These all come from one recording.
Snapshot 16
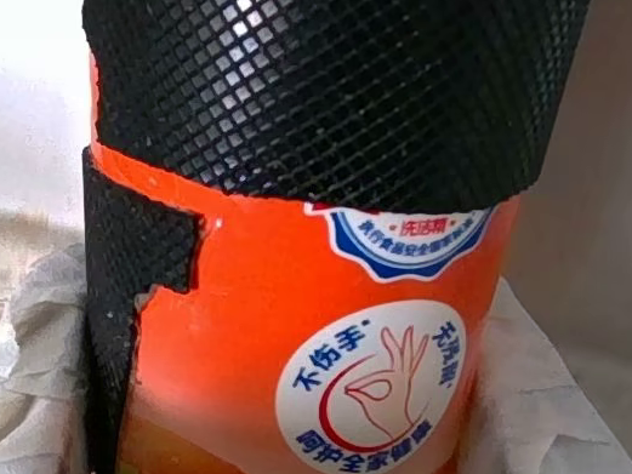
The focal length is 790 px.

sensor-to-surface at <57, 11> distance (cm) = 18.4
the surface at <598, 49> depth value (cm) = 14.0
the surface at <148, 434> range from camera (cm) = 9.9
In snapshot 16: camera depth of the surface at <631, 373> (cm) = 16.0
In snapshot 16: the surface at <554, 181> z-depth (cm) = 15.2
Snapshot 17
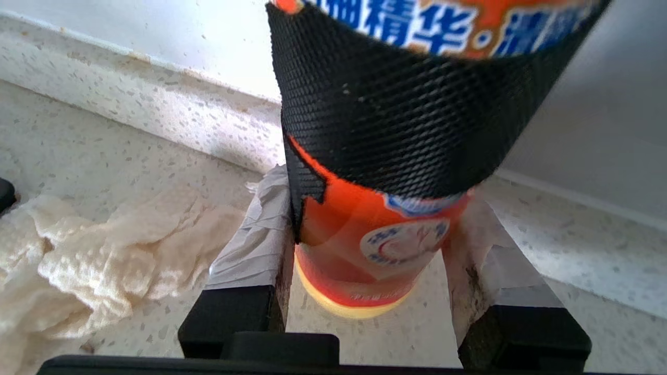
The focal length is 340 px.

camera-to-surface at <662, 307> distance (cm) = 15.0
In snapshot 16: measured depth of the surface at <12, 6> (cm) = 18.9
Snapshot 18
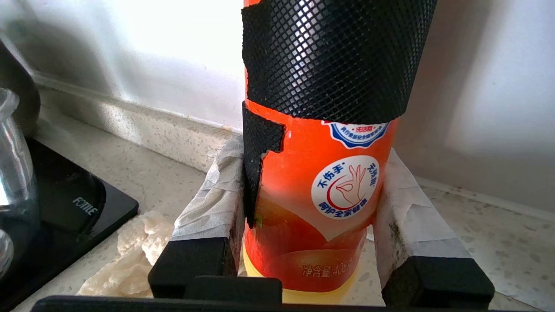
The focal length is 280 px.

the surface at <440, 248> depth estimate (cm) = 8.2
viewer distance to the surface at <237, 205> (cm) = 10.0
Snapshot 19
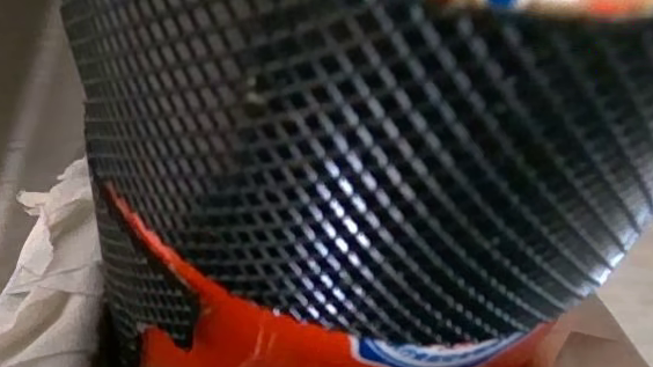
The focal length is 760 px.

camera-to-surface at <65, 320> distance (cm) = 9.4
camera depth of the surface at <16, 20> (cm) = 51.4
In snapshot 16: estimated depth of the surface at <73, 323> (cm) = 11.1
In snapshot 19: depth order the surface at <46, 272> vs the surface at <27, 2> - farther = surface at <27, 2>
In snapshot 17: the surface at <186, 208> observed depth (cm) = 17.3
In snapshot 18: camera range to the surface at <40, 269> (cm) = 18.3
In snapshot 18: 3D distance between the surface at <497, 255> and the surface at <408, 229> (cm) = 7.9
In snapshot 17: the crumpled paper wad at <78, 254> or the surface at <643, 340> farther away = surface at <643, 340>
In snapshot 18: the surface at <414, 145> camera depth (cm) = 14.7
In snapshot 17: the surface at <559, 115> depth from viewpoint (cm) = 11.8
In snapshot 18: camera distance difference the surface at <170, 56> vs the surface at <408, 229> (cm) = 13.3
